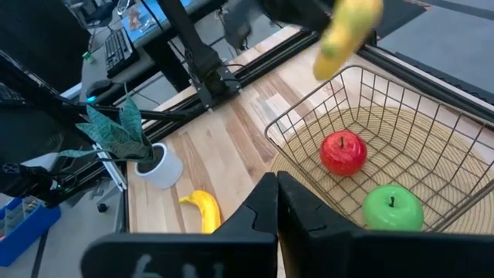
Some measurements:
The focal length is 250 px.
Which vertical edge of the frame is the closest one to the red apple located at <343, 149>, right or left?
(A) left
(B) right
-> B
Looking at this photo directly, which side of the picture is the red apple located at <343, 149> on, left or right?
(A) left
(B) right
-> B
